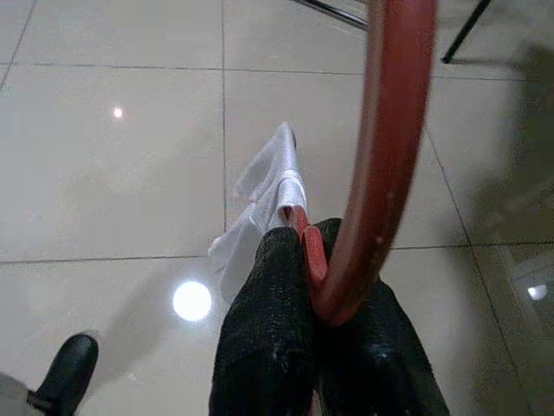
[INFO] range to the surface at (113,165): 82 centimeters.
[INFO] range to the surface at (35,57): 94 centimeters.
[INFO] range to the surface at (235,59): 101 centimeters.
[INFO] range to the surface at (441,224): 87 centimeters.
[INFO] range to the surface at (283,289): 6 centimeters.
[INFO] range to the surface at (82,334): 64 centimeters.
